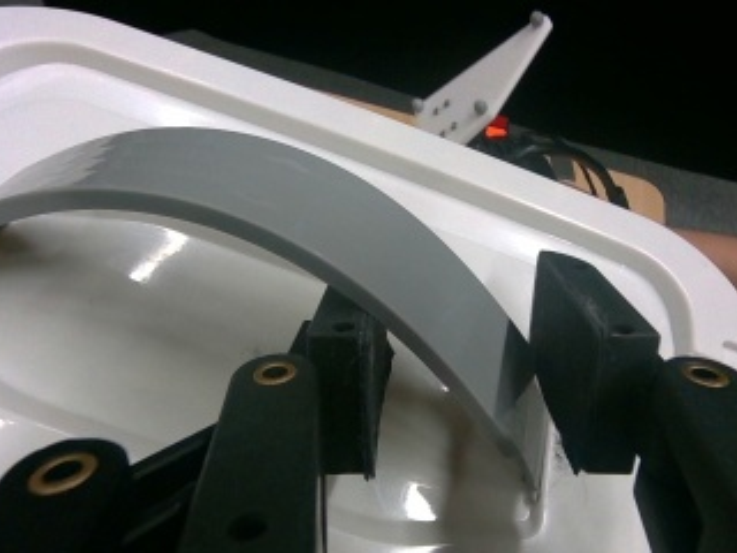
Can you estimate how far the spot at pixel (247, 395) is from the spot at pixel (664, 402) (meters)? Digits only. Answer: 0.054
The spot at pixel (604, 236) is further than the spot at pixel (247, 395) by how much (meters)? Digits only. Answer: 0.077
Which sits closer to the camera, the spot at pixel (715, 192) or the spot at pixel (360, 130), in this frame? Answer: spot at pixel (360, 130)
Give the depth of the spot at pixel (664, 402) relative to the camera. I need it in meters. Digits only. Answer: 0.063
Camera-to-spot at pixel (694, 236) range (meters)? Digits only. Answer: 0.308
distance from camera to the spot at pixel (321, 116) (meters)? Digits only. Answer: 0.151
